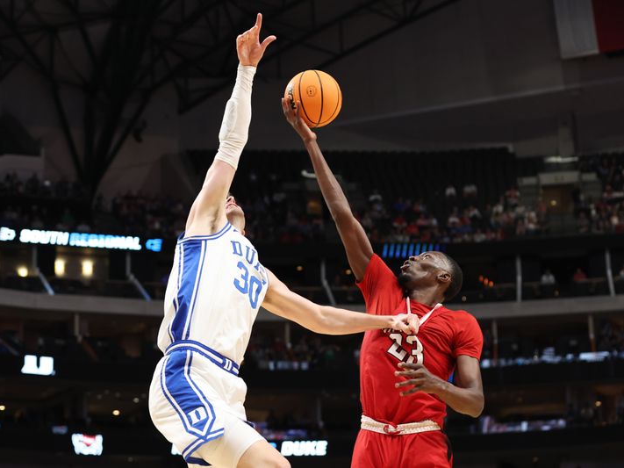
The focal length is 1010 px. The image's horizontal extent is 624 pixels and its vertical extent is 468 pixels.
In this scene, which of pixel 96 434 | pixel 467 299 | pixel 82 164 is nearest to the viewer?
pixel 96 434

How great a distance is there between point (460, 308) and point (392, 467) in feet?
116

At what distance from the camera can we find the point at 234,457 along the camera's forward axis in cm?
547

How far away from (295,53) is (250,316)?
50.3 metres

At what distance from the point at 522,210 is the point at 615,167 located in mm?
6067

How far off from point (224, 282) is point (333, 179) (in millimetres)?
1820

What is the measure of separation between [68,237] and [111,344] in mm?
7012

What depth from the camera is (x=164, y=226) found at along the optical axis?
151 ft

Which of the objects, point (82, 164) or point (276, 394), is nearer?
point (276, 394)

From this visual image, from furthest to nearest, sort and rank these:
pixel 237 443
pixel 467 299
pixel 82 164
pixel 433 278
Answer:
pixel 82 164 → pixel 467 299 → pixel 433 278 → pixel 237 443

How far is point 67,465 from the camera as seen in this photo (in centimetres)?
3549

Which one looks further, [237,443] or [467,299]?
[467,299]

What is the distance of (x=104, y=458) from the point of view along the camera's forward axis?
34.8 meters

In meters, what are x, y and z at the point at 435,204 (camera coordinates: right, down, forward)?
(6.09, -1.47, 49.47)

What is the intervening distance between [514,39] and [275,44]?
12873 mm

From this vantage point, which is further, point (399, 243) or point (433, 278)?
point (399, 243)

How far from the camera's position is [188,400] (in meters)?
5.56

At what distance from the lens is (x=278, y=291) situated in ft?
21.2

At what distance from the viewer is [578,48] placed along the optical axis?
5000 cm

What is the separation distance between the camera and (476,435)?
3619 centimetres

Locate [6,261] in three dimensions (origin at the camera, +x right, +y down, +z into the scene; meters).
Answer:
(-13.38, 1.19, 43.97)

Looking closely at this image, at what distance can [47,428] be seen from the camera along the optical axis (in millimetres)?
33895

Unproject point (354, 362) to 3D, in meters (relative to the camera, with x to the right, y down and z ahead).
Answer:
(1.62, 4.92, 38.57)
